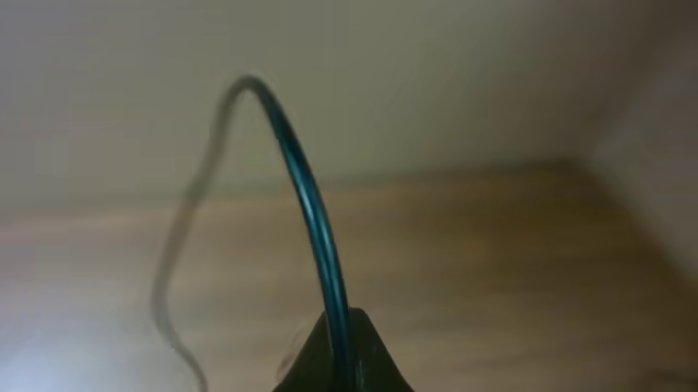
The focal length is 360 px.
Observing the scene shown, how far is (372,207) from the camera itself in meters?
0.644

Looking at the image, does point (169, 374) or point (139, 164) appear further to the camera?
point (139, 164)

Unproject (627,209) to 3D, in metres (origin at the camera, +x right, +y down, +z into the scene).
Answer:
(0.538, 0.028, 0.667)

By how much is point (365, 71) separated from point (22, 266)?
597 mm

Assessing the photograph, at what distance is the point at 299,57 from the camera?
47.5cm

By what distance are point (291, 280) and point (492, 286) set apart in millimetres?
311

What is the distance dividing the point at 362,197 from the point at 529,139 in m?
0.343

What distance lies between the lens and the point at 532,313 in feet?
1.717

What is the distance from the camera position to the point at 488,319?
51.4 cm

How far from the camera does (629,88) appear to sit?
60.1 cm

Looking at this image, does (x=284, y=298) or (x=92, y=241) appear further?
(x=92, y=241)

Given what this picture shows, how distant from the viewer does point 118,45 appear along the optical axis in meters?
0.423

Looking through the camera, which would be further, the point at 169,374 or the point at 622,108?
the point at 622,108

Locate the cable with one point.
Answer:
[311, 207]

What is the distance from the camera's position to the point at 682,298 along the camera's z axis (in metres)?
0.550

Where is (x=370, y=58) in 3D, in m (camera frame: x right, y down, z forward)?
(0.035, -0.192, 0.494)

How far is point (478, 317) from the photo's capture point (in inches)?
20.30

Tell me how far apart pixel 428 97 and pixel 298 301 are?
37.3 cm
